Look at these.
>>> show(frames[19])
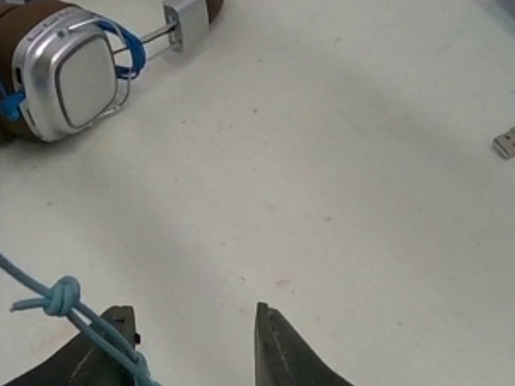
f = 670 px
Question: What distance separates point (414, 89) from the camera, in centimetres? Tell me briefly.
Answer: The distance from the camera to point (414, 89) is 40 cm.

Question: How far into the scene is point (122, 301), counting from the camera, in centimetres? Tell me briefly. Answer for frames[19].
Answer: The distance from the camera to point (122, 301) is 32 cm.

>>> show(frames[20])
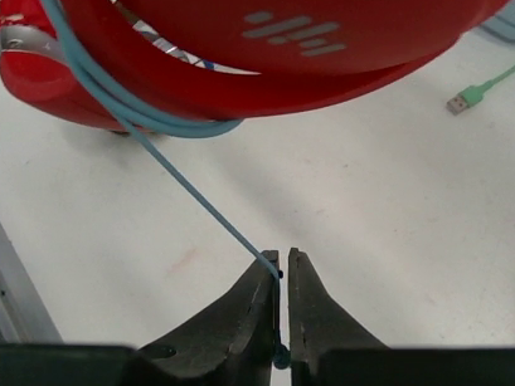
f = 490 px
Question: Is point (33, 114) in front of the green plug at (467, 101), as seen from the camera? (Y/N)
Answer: N

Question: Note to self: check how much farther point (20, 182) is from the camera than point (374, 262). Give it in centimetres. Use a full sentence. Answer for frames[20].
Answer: The offset in depth of point (20, 182) relative to point (374, 262) is 13 cm.

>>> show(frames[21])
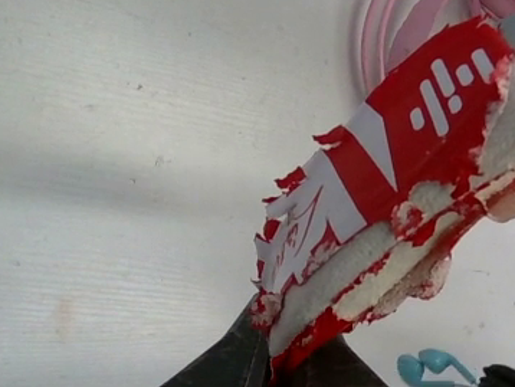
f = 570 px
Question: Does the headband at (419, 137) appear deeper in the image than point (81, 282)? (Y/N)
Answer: N

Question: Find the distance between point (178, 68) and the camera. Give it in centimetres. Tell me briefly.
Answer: The image puts point (178, 68) at a depth of 36 cm.

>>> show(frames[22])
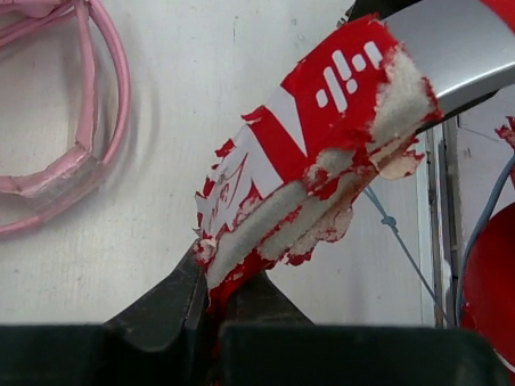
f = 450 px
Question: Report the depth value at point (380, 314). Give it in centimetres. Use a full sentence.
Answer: The estimated depth of point (380, 314) from the camera is 34 cm.

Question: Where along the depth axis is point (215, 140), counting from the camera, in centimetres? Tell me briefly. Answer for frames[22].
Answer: Judging by eye, point (215, 140) is 33 cm from the camera.

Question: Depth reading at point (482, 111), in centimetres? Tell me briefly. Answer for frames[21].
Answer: Judging by eye, point (482, 111) is 7 cm from the camera.

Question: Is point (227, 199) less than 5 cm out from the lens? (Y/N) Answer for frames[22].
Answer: N

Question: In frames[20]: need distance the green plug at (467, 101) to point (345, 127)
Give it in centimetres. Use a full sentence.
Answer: The vector from the green plug at (467, 101) to point (345, 127) has a length of 10 cm.

